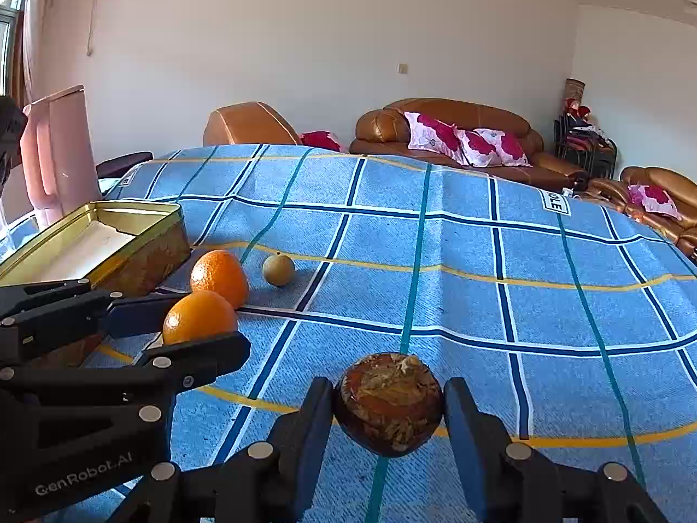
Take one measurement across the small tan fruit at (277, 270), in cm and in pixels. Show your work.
True size ≈ 2.6 cm
Edge pixels: (267, 281), (290, 258)
Apparent size = √((290 - 267)² + (281 - 258)²) = 33 px
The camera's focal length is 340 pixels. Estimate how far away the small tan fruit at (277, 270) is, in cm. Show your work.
Distance from the camera = focal length · true size / apparent size = 340 · 2.6 / 33 = 26.8 cm
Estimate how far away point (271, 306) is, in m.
0.241
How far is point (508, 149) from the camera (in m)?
2.542
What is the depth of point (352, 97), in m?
2.359
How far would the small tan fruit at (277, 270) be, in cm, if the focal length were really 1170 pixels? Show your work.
Distance from the camera = focal length · true size / apparent size = 1170 · 2.6 / 33 = 92.2 cm
